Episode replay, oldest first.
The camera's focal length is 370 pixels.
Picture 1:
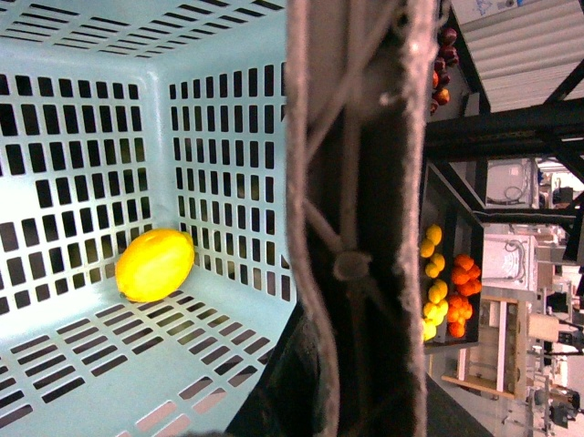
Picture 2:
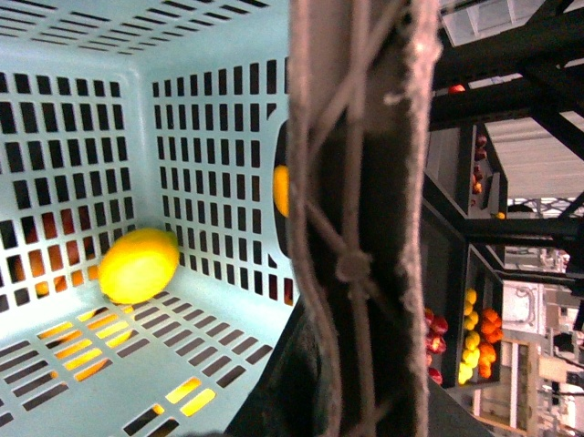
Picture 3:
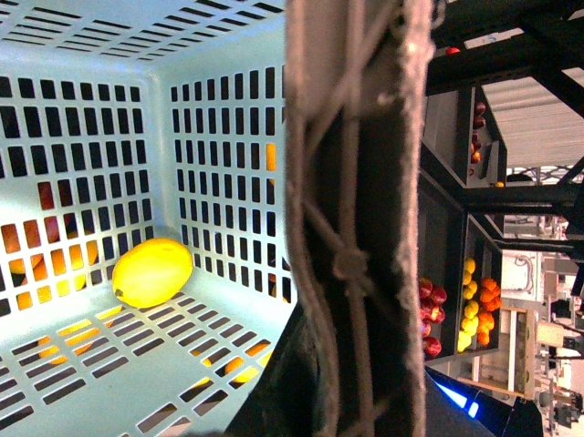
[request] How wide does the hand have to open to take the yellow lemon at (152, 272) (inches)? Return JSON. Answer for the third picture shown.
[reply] {"result_in": 2.8}
